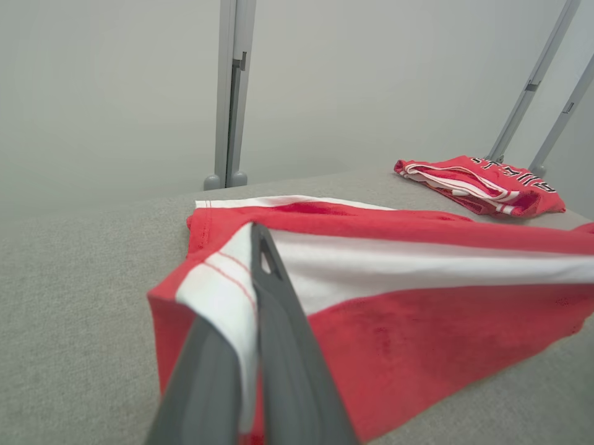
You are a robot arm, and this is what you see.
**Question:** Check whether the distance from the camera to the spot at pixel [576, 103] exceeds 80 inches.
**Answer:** nope

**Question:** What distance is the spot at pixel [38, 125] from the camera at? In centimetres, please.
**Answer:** roughly 46.0 centimetres

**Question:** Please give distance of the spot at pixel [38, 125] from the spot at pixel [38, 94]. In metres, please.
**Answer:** roughly 0.054 metres

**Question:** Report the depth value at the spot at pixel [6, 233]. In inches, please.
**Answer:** roughly 10.4 inches

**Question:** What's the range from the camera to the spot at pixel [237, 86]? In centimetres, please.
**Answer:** roughly 61.4 centimetres

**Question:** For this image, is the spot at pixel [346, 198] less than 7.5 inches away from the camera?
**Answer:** nope

